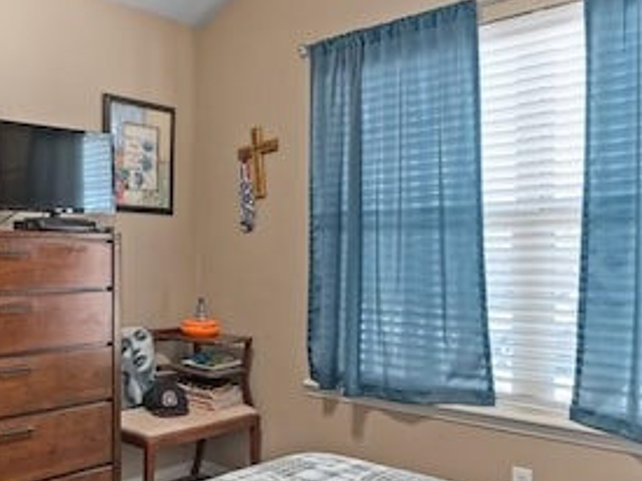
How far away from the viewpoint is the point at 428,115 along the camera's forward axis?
9.51ft

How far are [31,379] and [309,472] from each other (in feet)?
3.48

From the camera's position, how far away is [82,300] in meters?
2.54

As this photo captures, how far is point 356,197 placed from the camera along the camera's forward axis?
120 inches

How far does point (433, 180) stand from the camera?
2874 mm

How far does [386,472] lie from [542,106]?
146cm

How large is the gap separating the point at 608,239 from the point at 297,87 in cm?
151

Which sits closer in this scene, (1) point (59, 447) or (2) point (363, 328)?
(1) point (59, 447)

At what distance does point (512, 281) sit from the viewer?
2773 mm

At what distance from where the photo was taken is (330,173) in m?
3.13

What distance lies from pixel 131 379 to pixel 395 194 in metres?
1.45

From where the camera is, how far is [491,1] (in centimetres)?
281

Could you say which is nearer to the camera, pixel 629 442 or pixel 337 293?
pixel 629 442

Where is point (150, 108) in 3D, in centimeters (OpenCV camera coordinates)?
(-88, -67, 347)

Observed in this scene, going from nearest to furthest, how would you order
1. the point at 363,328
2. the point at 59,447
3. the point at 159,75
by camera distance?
1. the point at 59,447
2. the point at 363,328
3. the point at 159,75

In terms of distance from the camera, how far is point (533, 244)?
108 inches

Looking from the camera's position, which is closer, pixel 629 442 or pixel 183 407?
pixel 629 442

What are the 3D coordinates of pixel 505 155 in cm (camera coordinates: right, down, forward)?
(66, -31, 280)

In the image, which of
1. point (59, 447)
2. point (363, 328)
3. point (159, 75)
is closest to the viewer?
point (59, 447)

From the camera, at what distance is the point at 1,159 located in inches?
95.1

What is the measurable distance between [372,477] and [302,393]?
4.16 ft

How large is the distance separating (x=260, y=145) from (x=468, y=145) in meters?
1.05

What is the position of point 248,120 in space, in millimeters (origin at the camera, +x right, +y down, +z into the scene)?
(-378, -601, 3505)
